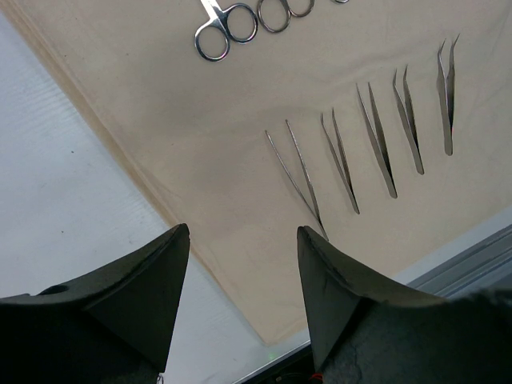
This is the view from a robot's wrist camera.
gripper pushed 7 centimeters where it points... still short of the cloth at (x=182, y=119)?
Yes
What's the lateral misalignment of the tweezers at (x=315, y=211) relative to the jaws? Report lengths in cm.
6.7 to the right
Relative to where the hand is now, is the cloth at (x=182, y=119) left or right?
left
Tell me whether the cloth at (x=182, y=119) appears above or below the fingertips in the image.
Above
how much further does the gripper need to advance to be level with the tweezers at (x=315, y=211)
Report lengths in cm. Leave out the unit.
11.4
